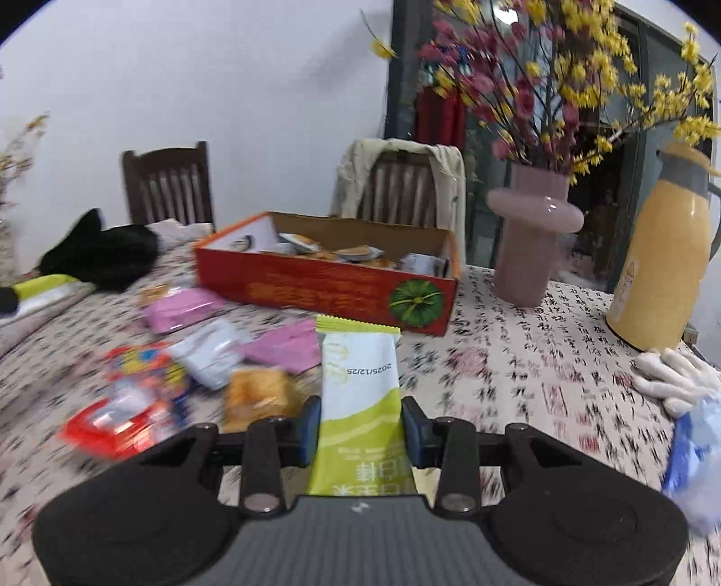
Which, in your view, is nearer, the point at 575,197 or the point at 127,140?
the point at 127,140

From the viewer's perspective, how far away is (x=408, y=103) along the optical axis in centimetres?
156.8

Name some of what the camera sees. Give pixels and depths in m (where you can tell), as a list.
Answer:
- blue bag (695, 446)
- white-and-green snack bar packet (358, 360): 0.158 m
- yellow thermos (662, 261)

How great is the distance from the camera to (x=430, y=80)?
3.486ft

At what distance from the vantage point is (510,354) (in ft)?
1.127

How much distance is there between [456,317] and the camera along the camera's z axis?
409mm

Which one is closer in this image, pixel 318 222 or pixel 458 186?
pixel 318 222

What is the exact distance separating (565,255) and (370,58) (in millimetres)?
2803

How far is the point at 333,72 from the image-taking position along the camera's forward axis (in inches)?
57.32

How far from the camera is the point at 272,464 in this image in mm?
69

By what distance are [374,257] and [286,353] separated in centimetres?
29.2

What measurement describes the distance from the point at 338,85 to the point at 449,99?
0.750 m

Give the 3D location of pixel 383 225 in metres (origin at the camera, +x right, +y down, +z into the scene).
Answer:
(0.035, -0.165, 0.538)

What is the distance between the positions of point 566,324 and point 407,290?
25.4 cm

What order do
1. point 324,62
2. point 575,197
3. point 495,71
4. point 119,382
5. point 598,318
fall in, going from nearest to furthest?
point 119,382 → point 495,71 → point 598,318 → point 324,62 → point 575,197

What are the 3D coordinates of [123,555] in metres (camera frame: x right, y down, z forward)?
(-0.038, 0.037, 0.034)

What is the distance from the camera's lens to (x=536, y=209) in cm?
38.1

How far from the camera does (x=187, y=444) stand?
7.8 centimetres
